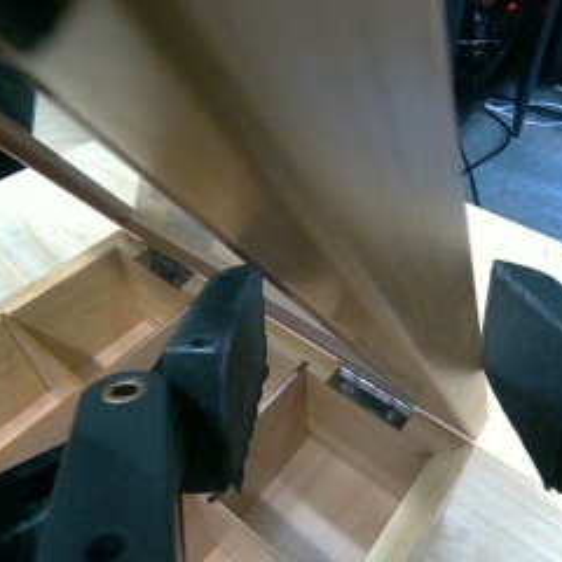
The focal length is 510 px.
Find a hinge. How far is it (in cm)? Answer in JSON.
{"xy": [368, 392], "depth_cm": 22.1}
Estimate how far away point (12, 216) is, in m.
0.427
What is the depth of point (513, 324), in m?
0.094
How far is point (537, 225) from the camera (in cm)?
138.8
